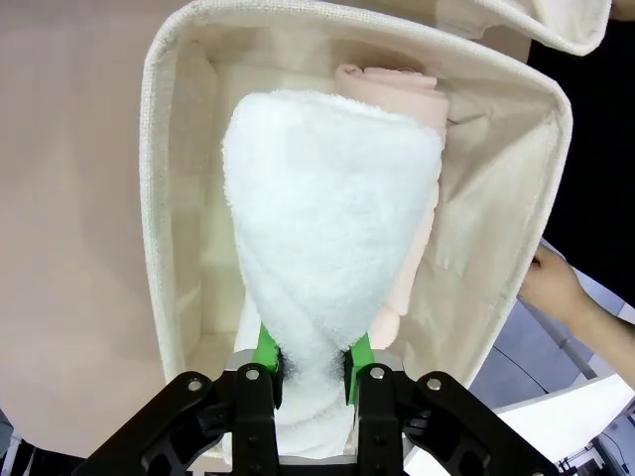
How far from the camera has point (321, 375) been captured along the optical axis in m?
0.127

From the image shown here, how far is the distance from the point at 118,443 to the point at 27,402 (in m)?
0.450

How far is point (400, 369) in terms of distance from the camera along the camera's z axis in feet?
0.368

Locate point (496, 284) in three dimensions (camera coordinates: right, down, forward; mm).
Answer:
(124, 27, 230)

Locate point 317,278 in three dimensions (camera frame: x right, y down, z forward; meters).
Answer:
(0.000, 0.010, 0.107)

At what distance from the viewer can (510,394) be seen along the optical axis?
171.3 cm

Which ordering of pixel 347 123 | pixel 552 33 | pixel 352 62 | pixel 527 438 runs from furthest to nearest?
1. pixel 527 438
2. pixel 352 62
3. pixel 552 33
4. pixel 347 123

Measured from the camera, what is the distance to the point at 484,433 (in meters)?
0.079

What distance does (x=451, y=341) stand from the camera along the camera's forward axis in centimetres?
26.8

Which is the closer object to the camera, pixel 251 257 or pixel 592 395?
pixel 251 257

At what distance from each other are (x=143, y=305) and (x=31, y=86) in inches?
8.41

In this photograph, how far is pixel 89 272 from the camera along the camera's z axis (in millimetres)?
273

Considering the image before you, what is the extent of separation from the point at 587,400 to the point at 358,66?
102.7 cm

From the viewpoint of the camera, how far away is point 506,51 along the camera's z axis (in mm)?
251

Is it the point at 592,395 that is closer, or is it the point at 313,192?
the point at 313,192

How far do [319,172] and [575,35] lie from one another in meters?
0.188

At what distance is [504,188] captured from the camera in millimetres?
214

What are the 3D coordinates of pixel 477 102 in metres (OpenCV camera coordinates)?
(0.113, -0.101, 0.225)

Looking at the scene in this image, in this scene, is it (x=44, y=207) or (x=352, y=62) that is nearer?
(x=352, y=62)

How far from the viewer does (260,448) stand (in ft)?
0.252

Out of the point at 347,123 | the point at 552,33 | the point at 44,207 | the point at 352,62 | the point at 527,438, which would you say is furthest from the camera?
the point at 527,438

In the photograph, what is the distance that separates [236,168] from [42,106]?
0.228m

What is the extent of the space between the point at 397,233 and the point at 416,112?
11.6 centimetres
